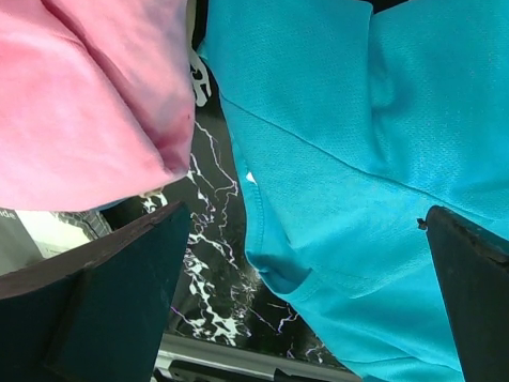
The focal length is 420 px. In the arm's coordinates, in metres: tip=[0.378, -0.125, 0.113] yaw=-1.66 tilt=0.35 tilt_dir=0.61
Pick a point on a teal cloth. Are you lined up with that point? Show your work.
Teal cloth: pixel (491, 98)
Going straight down, the gripper lands at: (335, 140)
Gap right in the picture ≈ 0.066 m
Gap up in the picture ≈ 0.018 m
Picture right, in the arm's axes = (cos(yaw), sin(yaw)) = (cos(-1.66), sin(-1.66)) = (-0.089, -0.996)
Picture up, in the arm's axes = (-sin(yaw), cos(yaw)) = (0.996, -0.089)
Move = gap right × picture right + gap up × picture up = 0.066 × (-0.089, -0.996) + 0.018 × (0.996, -0.089) = (0.012, -0.067) m
Target = tip + move = (0.378, -0.125) + (0.012, -0.067) = (0.390, -0.192) m
Length of the move = √(0.012² + (-0.067)²) = 0.068 m
Lined up (within 0.02 m)? 0.068 ≥ 0.02, so no
